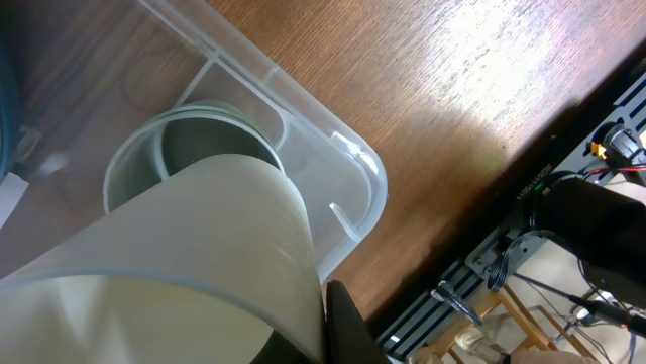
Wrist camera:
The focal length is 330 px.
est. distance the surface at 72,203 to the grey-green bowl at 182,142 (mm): 91
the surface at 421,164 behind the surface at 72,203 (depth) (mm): 63
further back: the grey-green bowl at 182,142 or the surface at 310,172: surface at 310,172
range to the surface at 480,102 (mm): 289
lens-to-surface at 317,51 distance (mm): 238
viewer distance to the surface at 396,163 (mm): 291
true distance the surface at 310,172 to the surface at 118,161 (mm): 141
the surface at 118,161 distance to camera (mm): 230
